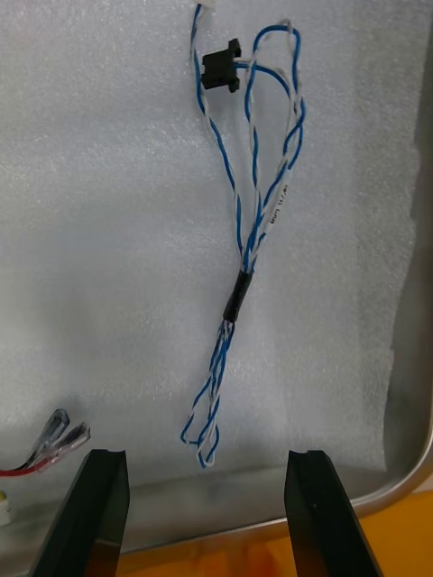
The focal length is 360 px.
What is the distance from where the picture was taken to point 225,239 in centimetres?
12.0

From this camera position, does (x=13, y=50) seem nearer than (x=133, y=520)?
Yes

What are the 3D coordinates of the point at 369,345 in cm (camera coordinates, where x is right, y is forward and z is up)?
(6.4, 14.2, -2.3)

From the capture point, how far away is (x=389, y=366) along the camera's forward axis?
14.0 cm

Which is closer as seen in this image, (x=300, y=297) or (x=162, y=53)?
(x=162, y=53)

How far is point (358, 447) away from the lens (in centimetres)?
15.3

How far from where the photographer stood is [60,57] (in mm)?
96

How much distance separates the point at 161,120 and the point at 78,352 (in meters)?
0.082

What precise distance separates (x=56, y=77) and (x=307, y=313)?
0.110 metres

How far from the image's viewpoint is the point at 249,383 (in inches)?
5.52

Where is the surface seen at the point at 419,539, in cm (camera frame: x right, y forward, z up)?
(9.8, 16.3, -11.6)

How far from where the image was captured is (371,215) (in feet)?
0.408

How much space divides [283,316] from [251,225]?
0.037 metres

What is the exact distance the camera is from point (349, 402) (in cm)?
15.0

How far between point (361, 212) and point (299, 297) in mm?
37

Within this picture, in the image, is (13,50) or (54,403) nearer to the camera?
(13,50)

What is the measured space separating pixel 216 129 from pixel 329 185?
0.042m

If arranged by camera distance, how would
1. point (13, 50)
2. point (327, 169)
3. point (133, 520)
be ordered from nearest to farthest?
point (13, 50), point (327, 169), point (133, 520)

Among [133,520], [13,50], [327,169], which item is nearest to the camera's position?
[13,50]

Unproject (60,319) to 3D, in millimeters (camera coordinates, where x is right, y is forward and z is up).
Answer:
(-51, 121, -11)

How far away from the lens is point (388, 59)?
108mm

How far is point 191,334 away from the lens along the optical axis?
0.130 meters

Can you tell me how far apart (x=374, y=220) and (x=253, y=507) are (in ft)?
0.386
